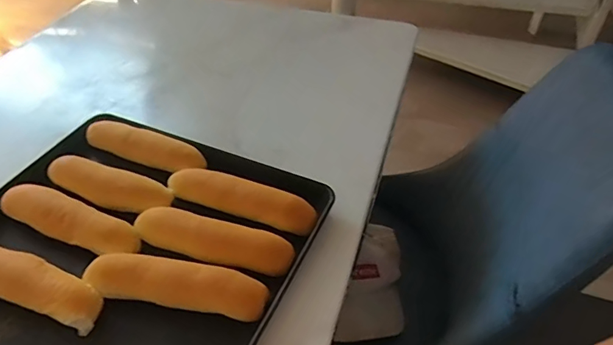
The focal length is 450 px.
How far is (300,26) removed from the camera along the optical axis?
109.1 centimetres

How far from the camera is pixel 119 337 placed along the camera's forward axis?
1.482 feet

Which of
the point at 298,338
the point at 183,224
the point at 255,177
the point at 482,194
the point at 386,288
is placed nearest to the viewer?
the point at 298,338

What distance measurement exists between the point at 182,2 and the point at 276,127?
419mm

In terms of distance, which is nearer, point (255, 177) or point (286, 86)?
point (255, 177)

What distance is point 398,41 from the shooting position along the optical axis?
99.1 centimetres

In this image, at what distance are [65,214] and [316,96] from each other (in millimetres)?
809

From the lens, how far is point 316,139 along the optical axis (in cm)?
130.2

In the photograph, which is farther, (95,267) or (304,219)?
(304,219)

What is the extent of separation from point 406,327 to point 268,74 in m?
0.759

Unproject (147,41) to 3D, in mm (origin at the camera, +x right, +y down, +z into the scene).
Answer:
(-450, -370, 1284)

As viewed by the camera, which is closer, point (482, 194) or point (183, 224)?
point (183, 224)

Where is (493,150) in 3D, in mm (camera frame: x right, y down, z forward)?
(283, -34, 686)

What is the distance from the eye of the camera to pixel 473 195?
72.8 cm

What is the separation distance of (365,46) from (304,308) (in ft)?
2.367

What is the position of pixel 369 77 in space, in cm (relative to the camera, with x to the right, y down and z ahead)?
(15.5, -23.3, 111.8)

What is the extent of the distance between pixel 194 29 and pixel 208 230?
0.877 meters

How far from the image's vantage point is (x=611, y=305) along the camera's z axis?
125.2cm

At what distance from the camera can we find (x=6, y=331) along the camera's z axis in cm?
46.4

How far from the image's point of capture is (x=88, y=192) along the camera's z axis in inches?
22.09

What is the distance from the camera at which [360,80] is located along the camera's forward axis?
1.135m

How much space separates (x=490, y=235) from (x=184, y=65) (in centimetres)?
98.4

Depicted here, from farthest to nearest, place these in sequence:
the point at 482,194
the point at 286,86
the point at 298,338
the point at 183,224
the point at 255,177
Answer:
the point at 286,86 → the point at 482,194 → the point at 255,177 → the point at 183,224 → the point at 298,338
